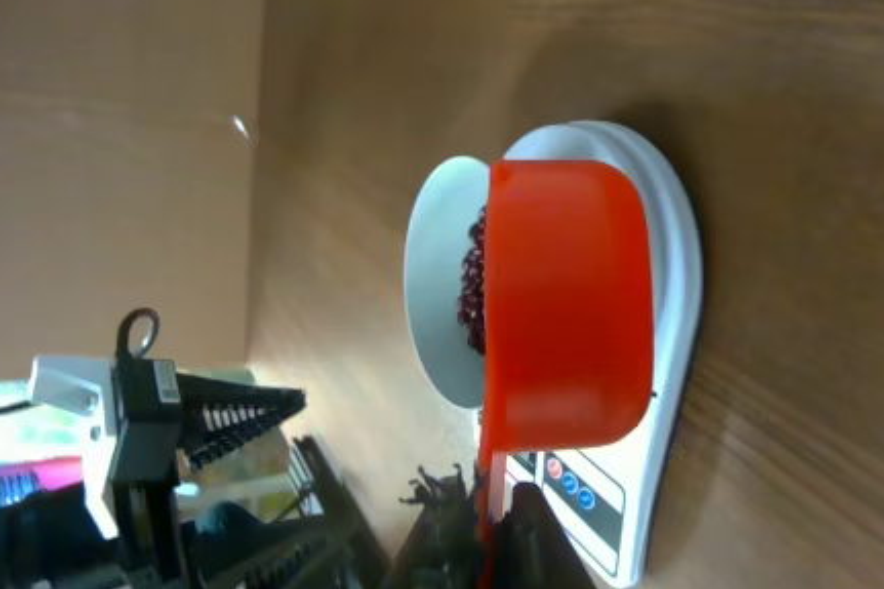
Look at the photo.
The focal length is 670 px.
the white scale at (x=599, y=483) sideways distance from gripper ... 0.05 meters right
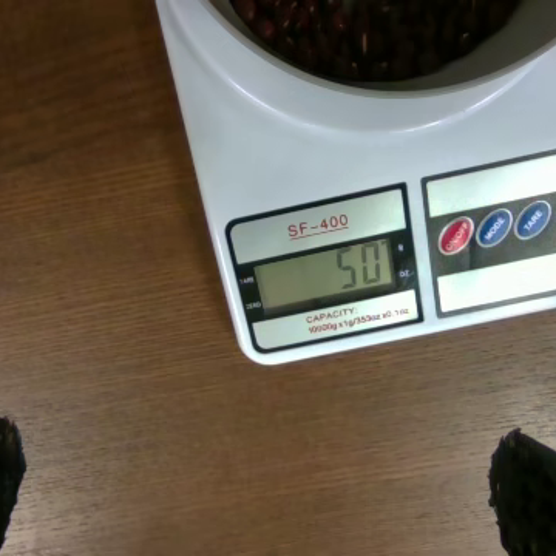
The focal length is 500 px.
the white scale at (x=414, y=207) sideways distance from gripper ... 0.06 meters right
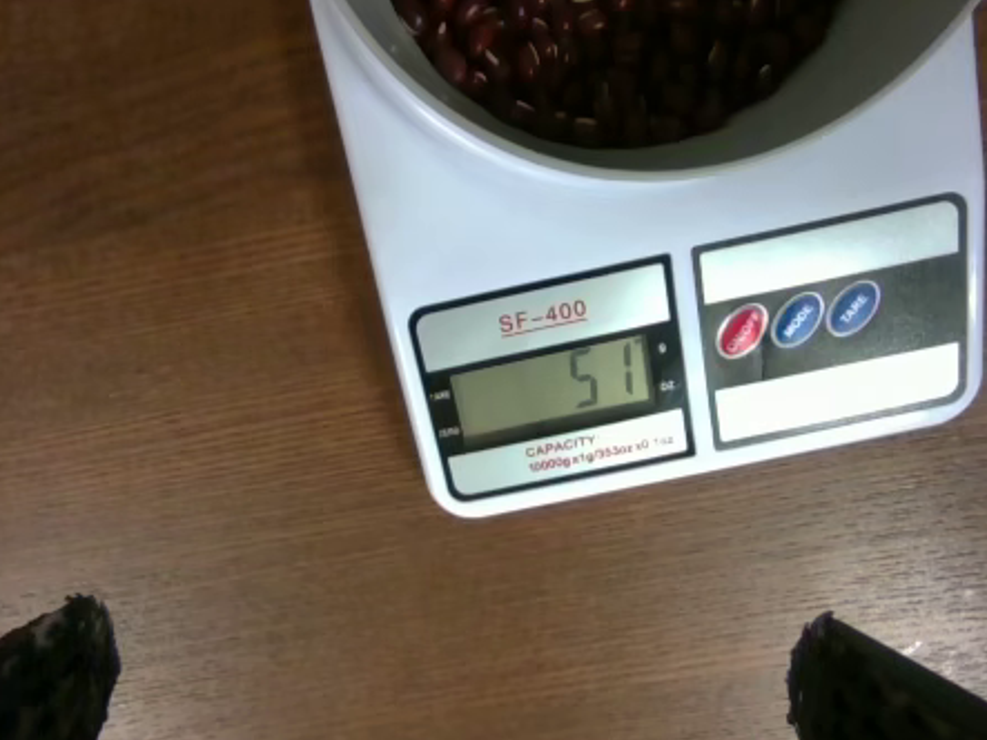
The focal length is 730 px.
the scale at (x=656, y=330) sideways distance from gripper ... 0.05 meters right
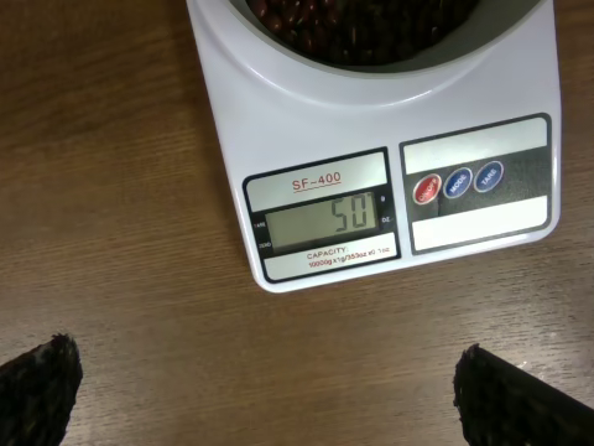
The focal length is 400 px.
the red button sideways distance from gripper ... 0.07 meters right
